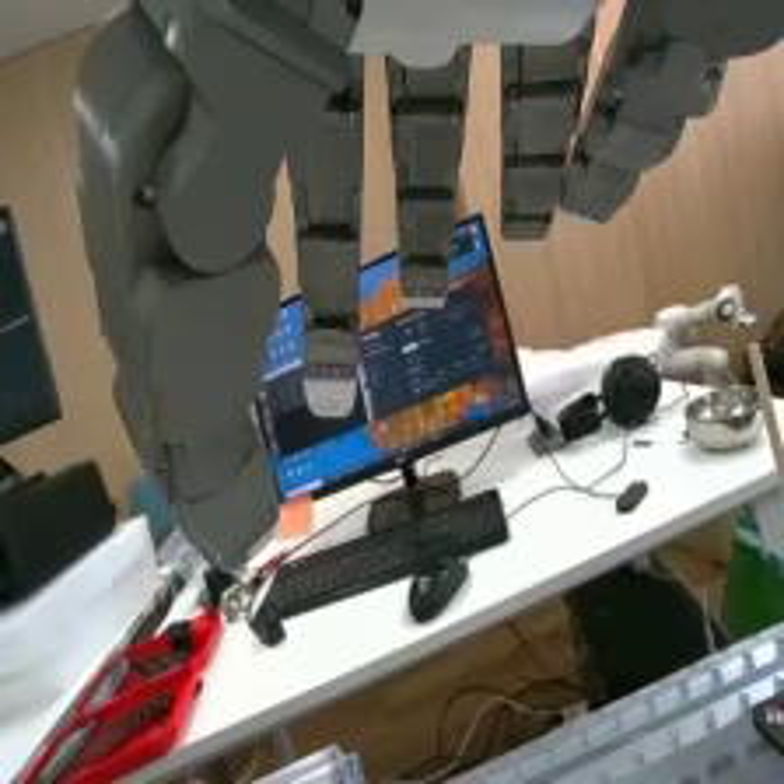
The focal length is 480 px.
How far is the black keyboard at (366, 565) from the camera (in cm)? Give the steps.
True span ≈ 43.6 cm
Opposite edges: (258, 612), (499, 508)
Span in the image = √((499 − 258)² + (612 − 508)²) = 262 px
Distance = focal length × true span ÷ span in the image = 480 × 43.6 ÷ 262 = 79.9 cm
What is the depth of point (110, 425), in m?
2.721
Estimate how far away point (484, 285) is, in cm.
98.3
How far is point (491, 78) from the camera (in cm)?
249.4
